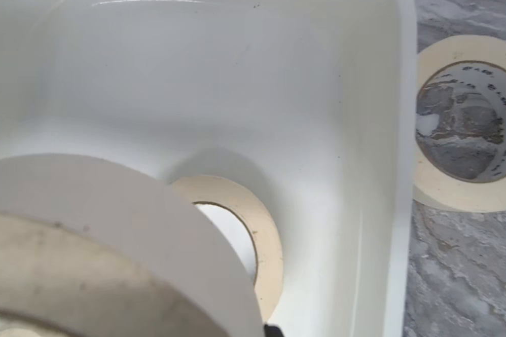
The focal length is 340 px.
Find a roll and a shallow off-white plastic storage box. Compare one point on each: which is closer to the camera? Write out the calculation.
Roll: at (486, 85), depth ≈ 26.8 cm
Shallow off-white plastic storage box: at (169, 32), depth ≈ 31.6 cm
Comparison: 26.8 < 31.6
Answer: roll
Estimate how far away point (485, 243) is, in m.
0.262
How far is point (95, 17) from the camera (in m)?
0.327
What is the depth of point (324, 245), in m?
0.270
